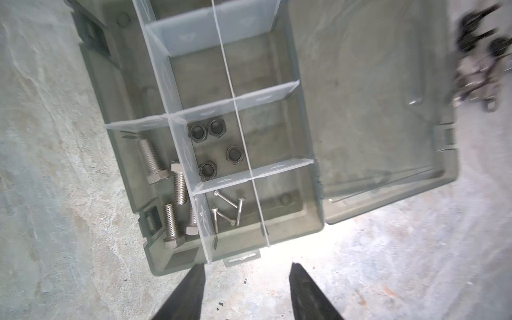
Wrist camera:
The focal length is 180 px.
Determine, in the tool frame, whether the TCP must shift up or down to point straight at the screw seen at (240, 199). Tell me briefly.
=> The gripper should go down.
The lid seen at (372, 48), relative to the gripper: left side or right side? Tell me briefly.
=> right
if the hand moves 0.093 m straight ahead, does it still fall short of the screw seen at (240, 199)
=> yep
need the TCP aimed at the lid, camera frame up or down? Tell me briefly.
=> Direction: up.
